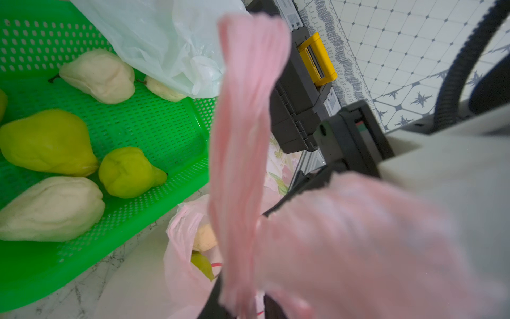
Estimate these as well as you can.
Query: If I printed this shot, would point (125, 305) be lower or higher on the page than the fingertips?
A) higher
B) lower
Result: B
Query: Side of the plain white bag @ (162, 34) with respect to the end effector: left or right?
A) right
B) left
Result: B
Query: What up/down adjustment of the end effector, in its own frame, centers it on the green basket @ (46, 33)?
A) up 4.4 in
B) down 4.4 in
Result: A
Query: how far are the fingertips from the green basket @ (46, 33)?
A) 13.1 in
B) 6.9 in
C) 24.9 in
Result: A
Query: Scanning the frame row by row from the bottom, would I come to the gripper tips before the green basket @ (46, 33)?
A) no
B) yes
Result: B
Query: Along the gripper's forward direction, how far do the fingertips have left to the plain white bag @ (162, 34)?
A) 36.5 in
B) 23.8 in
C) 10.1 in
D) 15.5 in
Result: C
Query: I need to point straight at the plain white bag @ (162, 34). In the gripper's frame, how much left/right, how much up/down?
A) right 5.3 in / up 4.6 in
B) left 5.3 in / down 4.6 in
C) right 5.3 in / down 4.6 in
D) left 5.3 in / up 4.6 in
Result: D
